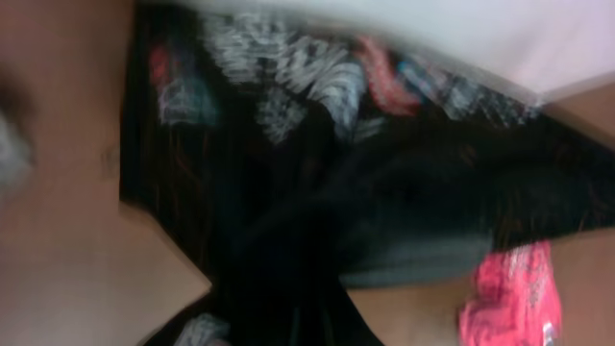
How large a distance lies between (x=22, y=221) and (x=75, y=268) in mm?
72

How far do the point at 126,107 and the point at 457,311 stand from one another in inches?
28.23

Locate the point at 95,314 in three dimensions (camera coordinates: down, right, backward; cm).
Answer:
(15.9, -24.2, -34.8)

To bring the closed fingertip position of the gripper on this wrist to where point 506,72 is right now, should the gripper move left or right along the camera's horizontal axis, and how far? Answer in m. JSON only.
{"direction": "right", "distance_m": 0.481}

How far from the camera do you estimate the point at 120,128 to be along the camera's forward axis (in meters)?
0.386

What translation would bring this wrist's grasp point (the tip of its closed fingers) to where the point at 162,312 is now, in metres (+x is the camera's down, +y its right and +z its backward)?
(0.138, -0.180, -0.287)

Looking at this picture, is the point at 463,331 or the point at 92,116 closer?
the point at 92,116

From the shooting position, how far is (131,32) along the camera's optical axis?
1.326ft

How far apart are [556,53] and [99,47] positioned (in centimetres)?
85.3

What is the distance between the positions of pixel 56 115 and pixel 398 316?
60.3cm

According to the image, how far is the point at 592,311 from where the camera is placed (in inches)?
30.03

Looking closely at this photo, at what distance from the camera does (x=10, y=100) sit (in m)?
0.335

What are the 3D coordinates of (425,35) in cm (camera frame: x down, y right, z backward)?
(-25.8, 21.5, -57.9)

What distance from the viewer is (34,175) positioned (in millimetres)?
336

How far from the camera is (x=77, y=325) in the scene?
33.9cm

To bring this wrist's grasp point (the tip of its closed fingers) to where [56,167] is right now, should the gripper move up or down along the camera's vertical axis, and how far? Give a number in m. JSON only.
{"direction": "up", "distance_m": 0.040}

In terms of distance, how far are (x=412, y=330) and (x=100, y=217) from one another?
0.552 meters

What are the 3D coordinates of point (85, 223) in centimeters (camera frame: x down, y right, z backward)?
(5.7, -25.8, -35.4)

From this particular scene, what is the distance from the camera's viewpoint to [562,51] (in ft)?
2.185

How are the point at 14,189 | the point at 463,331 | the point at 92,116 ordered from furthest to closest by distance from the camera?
1. the point at 463,331
2. the point at 92,116
3. the point at 14,189

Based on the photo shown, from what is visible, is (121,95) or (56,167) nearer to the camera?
(56,167)

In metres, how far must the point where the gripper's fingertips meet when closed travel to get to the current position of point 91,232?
0.363

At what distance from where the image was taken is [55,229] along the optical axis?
0.339 m

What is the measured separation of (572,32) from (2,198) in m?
0.916

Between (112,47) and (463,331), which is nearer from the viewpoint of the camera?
(112,47)

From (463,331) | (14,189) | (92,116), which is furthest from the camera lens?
(463,331)

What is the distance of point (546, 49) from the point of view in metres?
0.654
